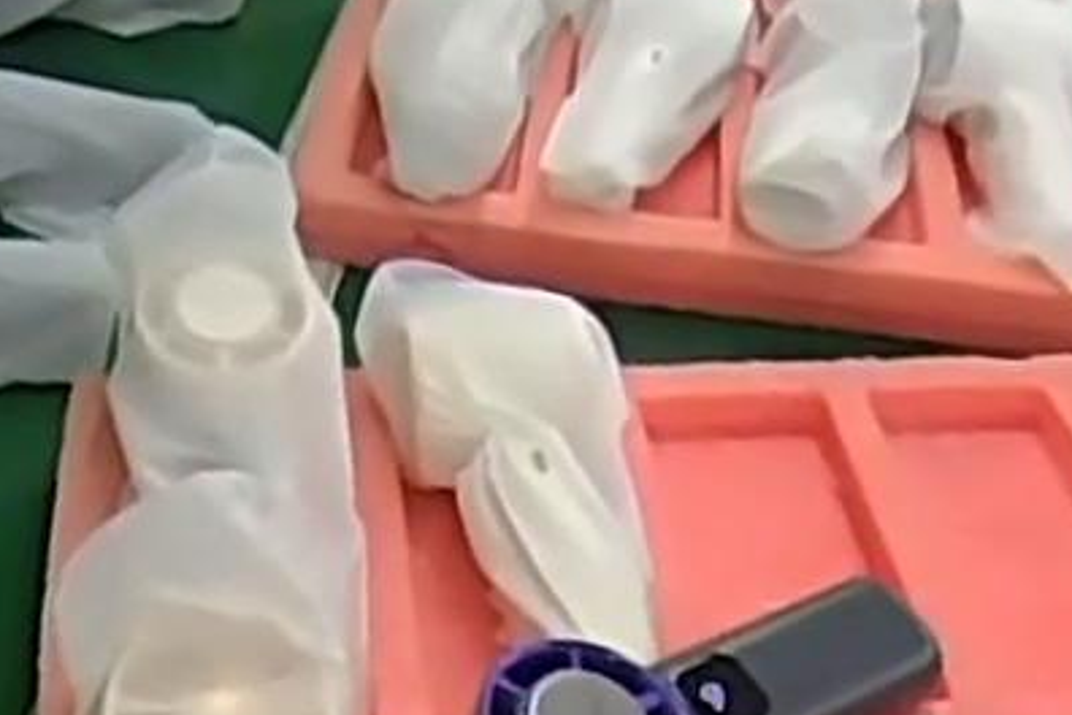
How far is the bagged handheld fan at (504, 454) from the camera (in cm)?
60.2
